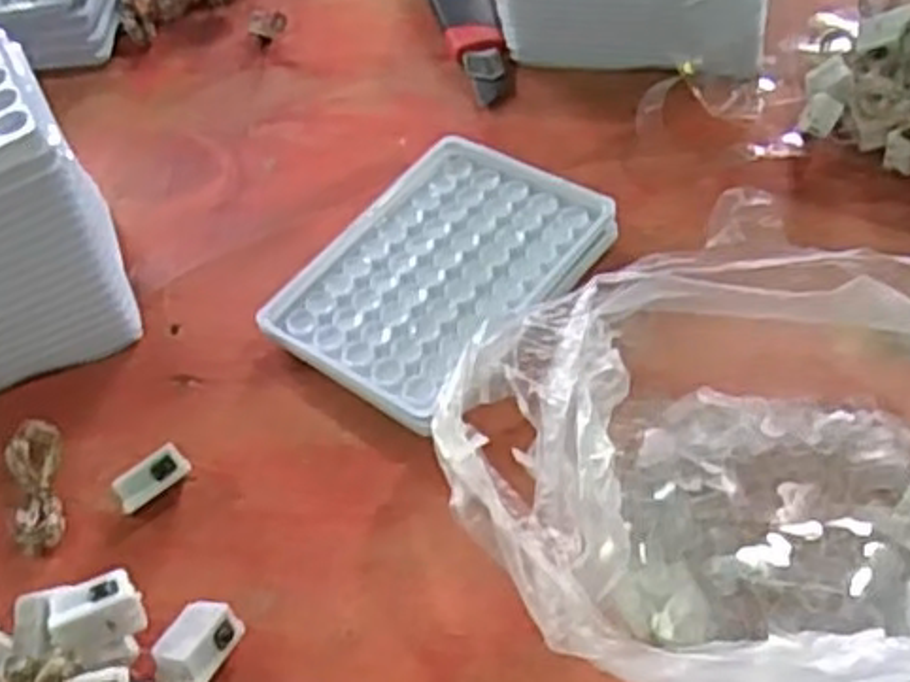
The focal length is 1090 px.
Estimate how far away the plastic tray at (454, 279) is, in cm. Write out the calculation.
Edge pixels: (543, 170), (334, 382)
Physical span ~ 12.5 cm
Span in pixels = sqrt((543 - 334)**2 + (382 - 170)**2) = 298 px
Depth = focal length * physical span / span in pixels = 1090 * 12.5 / 298 = 45.7 cm
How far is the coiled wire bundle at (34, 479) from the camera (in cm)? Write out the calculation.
Edge pixels: (30, 419), (39, 555)
Physical span ~ 5.1 cm
Span in pixels = sqrt((39 - 30)**2 + (555 - 419)**2) = 136 px
Depth = focal length * physical span / span in pixels = 1090 * 5.1 / 136 = 40.9 cm
